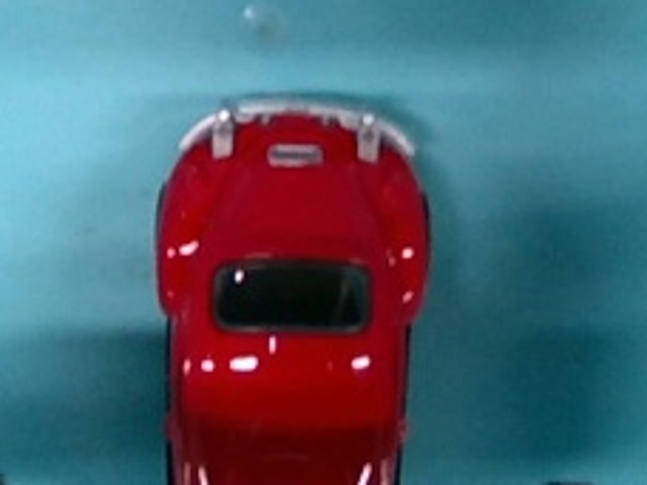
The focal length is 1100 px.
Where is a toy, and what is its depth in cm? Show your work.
Position in the image: (288, 381)
Opposite edges: (168, 381), (407, 381)
Size in the image = 407 - 168 = 239 px
Physical size: about 3.8 cm
Distance from the camera = focal length * physical size / size in the image = 1100 * 3.8 / 239 = 17.5 cm
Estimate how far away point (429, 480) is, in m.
0.227
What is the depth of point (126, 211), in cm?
20.5
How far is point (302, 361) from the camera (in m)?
0.168
